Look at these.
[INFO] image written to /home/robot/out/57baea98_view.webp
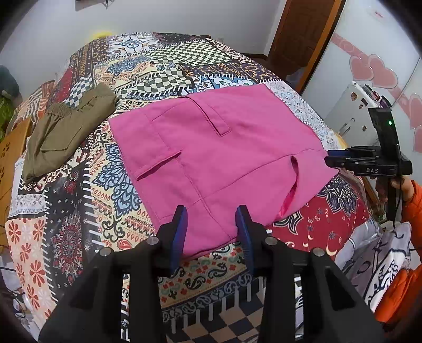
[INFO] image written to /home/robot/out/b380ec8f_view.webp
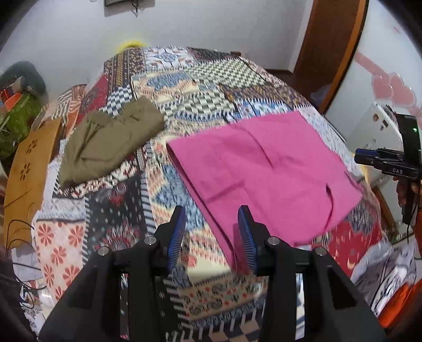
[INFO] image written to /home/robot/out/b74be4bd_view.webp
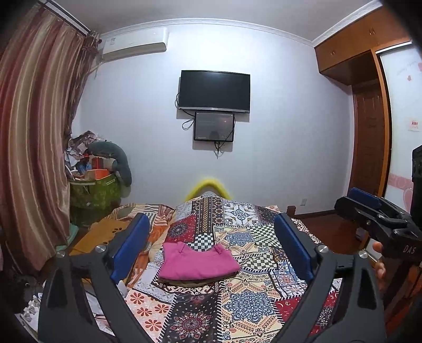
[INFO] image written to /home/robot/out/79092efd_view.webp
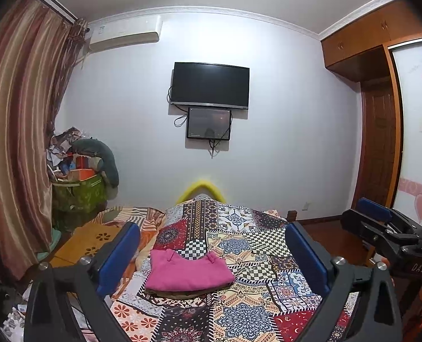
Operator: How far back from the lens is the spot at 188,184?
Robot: 172 cm.
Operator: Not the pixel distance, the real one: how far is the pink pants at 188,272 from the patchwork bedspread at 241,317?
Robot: The distance is about 21 cm.
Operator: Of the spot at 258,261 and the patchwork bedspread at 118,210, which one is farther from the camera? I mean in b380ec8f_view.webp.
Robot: That's the patchwork bedspread at 118,210.
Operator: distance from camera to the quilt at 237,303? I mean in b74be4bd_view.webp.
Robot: The depth is 31 cm.
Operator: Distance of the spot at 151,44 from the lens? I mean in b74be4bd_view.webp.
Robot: 129 cm, roughly.
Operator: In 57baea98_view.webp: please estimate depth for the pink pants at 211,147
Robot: Depth: 16 cm.
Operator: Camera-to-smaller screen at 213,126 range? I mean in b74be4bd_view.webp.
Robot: 157 cm from the camera.
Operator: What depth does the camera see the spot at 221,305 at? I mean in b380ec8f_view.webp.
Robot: Its depth is about 11 cm.
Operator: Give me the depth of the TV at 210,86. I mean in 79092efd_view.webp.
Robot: Roughly 150 cm.
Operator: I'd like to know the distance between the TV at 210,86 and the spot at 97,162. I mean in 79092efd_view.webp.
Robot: The distance is about 127 cm.
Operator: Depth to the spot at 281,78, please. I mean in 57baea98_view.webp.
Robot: I'd estimate 166 cm.
